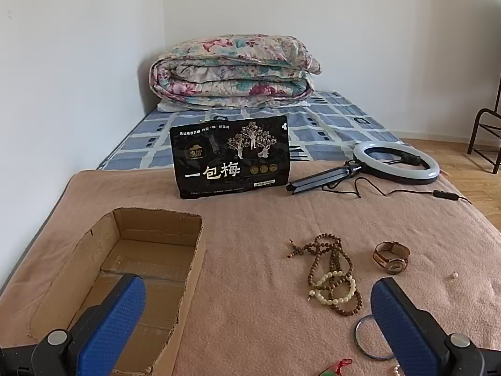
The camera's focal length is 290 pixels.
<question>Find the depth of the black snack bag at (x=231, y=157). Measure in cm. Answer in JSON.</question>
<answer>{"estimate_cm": 57.0}</answer>
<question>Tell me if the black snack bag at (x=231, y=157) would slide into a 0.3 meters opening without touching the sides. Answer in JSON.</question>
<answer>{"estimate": true}</answer>
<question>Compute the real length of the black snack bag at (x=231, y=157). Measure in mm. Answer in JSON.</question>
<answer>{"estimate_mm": 237}</answer>
